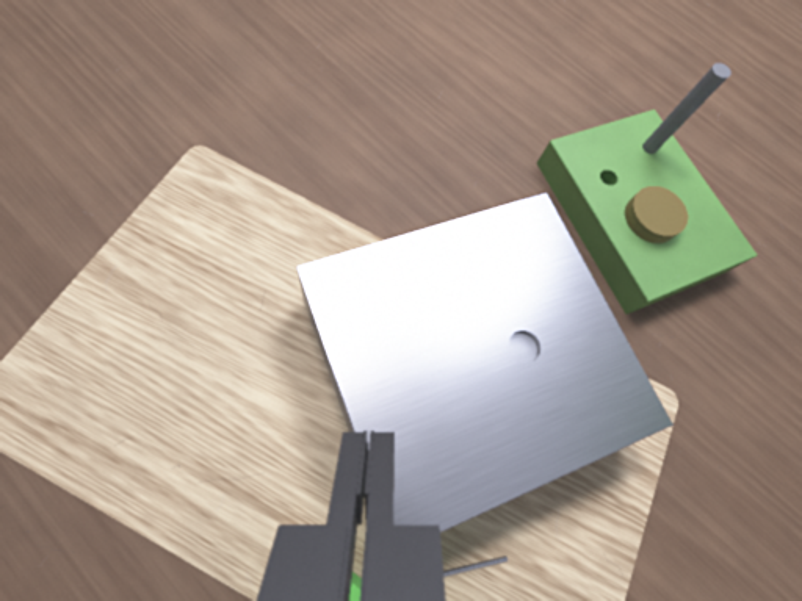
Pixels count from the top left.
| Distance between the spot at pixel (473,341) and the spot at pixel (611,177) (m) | 0.175 |
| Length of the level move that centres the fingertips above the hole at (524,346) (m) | 0.100 |
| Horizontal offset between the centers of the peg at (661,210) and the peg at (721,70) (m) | 0.059 |
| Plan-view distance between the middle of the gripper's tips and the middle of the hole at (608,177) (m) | 0.246 |
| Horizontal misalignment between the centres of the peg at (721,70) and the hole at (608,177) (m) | 0.045 |
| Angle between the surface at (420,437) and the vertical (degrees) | 90 |
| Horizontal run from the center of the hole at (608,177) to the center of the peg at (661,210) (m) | 0.039 |
